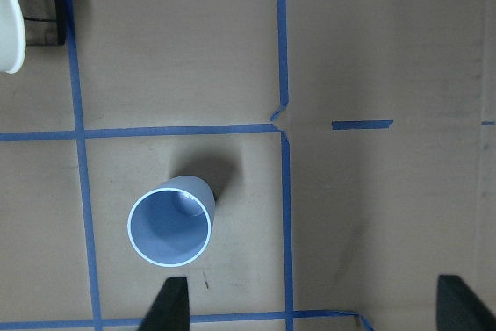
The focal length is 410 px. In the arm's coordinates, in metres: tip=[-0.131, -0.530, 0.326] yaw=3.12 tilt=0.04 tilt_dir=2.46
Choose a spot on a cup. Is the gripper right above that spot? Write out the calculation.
Cup: at (170, 219)
Where the gripper would land: (285, 146)
Offset right in the picture ≈ -0.133 m
Offset up in the picture ≈ -0.081 m
Picture right, in the arm's axes = (cos(yaw), sin(yaw)) = (cos(3.12), sin(3.12)) = (-1.000, 0.022)
Picture up, in the arm's axes = (-sin(yaw), cos(yaw)) = (-0.022, -1.000)
Move = offset right · picture right + offset up · picture up = -0.133 · (-1.000, 0.022) + (-0.081) · (-0.022, -1.000) = (0.135, 0.078) m
New position = tip + move = (-0.131, -0.530) + (0.135, 0.078) = (0.004, -0.452) m
Length of the move = √(0.135² + 0.078²) = 0.156 m
Lined up (within 0.02 m)? 0.156 ≥ 0.02, so no
